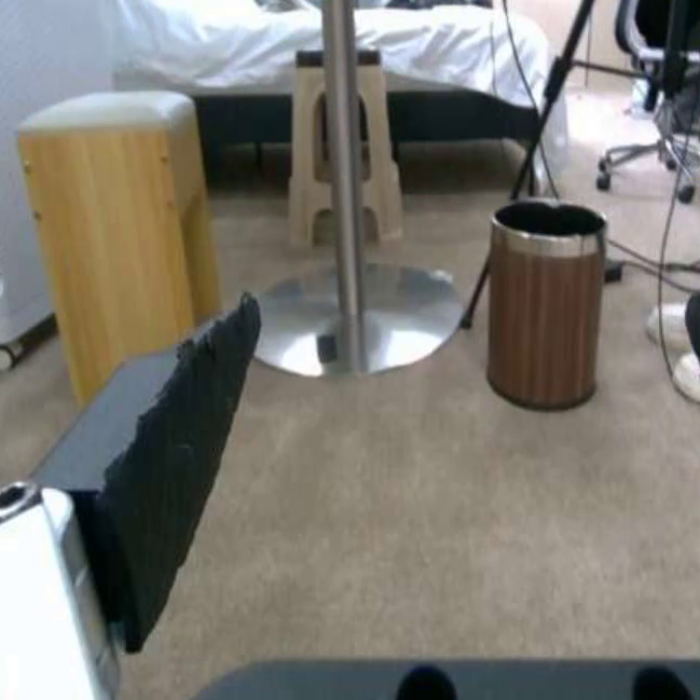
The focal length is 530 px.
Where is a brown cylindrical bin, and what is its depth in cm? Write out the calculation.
Pixel: (546, 244)
Edge pixels: (490, 302), (600, 308)
Apparent span = √((600 − 490)² + (308 − 302)²) = 110 px
Real span ≈ 19.7 cm
Distance = focal length × real span ÷ apparent span = 530 × 19.7 ÷ 110 = 94.9 cm
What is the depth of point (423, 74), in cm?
209.9
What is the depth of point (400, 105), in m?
2.173
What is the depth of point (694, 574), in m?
0.665
